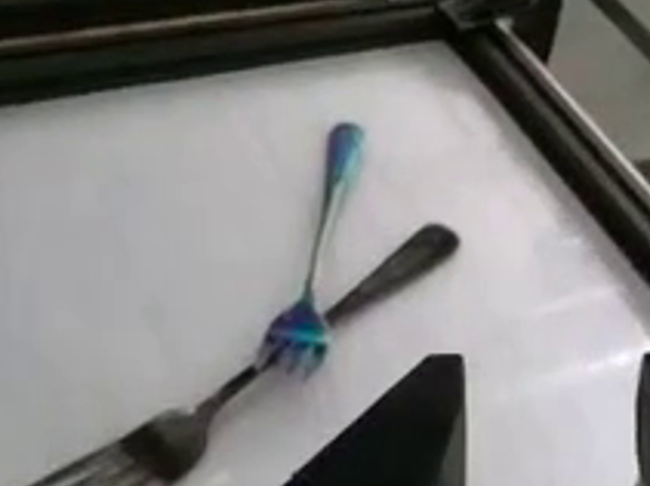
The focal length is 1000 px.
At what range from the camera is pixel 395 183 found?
46.3 centimetres

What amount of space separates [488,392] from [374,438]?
11.96 inches

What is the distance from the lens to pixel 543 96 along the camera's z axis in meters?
0.51

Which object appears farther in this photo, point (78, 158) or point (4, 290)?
point (78, 158)

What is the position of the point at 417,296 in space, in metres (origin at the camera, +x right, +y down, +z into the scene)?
(0.039, 0.022, 0.412)

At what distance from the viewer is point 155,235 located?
0.43 m

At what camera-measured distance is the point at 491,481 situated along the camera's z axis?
0.35 metres

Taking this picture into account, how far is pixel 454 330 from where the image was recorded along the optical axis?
40.1cm

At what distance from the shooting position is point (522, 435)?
0.37 m

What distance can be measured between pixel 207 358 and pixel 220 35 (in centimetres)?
19.8

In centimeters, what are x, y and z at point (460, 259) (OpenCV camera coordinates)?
(5.9, 0.7, 42.9)

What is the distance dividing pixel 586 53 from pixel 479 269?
1.82 metres

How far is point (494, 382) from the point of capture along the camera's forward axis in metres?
0.38

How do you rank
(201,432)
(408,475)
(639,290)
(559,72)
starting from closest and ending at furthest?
(408,475) → (201,432) → (639,290) → (559,72)

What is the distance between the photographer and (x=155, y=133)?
1.562 feet

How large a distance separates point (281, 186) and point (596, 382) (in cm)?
16.4

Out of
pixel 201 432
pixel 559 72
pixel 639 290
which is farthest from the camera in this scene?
pixel 559 72

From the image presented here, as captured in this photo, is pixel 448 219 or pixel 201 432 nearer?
pixel 201 432

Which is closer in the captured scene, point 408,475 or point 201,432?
point 408,475

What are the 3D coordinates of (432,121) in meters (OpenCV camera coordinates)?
(0.055, -0.061, 0.499)

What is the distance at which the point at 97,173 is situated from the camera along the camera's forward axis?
1.484 feet

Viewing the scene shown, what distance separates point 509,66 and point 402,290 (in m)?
0.17

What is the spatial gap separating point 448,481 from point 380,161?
40.0cm
